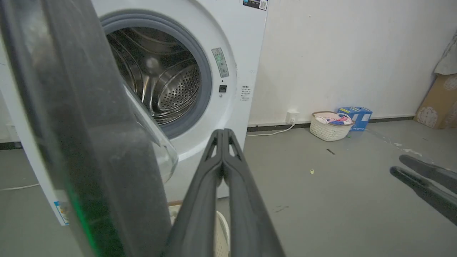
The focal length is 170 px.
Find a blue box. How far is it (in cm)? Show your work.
Position in the image: (359, 113)
Opposite edges: (354, 106), (354, 130)
Size in pixels = 130 - 106 = 24 px
Physical size ≈ 20.7 cm
Depth = focal length × physical size / size in pixels = 170 × 20.7 / 24 = 146.6 cm
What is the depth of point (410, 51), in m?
1.400
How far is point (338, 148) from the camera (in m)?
1.211
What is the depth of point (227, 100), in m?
0.536
